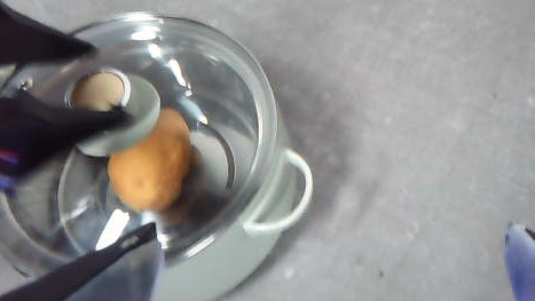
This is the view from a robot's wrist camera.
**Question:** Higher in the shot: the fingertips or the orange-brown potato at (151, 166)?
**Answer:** the orange-brown potato at (151, 166)

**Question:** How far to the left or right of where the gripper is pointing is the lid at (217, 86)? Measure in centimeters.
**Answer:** 10.9 centimeters left

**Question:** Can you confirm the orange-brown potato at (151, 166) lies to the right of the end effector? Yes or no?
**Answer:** no

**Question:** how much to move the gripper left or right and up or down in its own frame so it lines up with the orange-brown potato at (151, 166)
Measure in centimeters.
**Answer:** 15.3 centimeters left, then 10.9 centimeters down

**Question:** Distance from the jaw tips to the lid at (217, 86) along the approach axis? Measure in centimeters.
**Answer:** approximately 35.4 centimeters

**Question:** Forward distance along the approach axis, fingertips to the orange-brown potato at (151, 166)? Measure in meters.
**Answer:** approximately 0.281 meters

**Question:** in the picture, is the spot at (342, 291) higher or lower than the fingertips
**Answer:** lower

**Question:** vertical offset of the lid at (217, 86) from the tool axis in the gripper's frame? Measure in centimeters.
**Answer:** 6.0 centimeters down

